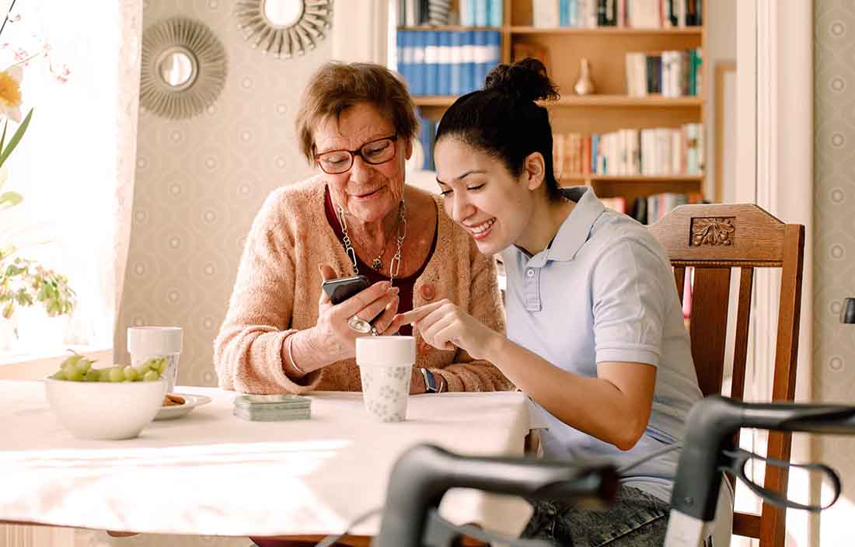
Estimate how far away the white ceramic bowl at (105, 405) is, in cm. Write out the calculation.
Opposite edges: (45, 395), (165, 396)
Actual size ≈ 14.9 cm
Size in pixels = sqrt((165 - 45)^2 + (396 - 395)^2) = 120 px
Focal length ≈ 900 px
Depth = focal length * actual size / size in pixels = 900 * 14.9 / 120 = 111.8 cm
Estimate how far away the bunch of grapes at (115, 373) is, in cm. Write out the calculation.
Opposite edges: (59, 367), (164, 371)
Actual size ≈ 13.6 cm
Size in pixels = sqrt((164 - 59)^2 + (371 - 367)^2) = 105 px
Depth = focal length * actual size / size in pixels = 900 * 13.6 / 105 = 116.6 cm
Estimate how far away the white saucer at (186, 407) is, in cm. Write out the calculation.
Opposite edges: (154, 419), (198, 394)
Actual size ≈ 7.4 cm
Size in pixels = sqrt((198 - 154)^2 + (419 - 394)^2) = 51 px
Depth = focal length * actual size / size in pixels = 900 * 7.4 / 51 = 130.6 cm
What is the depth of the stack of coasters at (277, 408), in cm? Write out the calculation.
Opposite edges: (234, 407), (310, 408)
Actual size ≈ 11.2 cm
Size in pixels = sqrt((310 - 234)^2 + (408 - 407)^2) = 76 px
Depth = focal length * actual size / size in pixels = 900 * 11.2 / 76 = 132.6 cm
